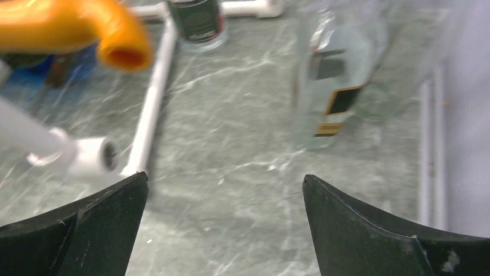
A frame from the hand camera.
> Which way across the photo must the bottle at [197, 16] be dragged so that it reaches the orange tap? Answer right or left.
left
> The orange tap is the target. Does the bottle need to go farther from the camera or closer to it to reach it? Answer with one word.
closer
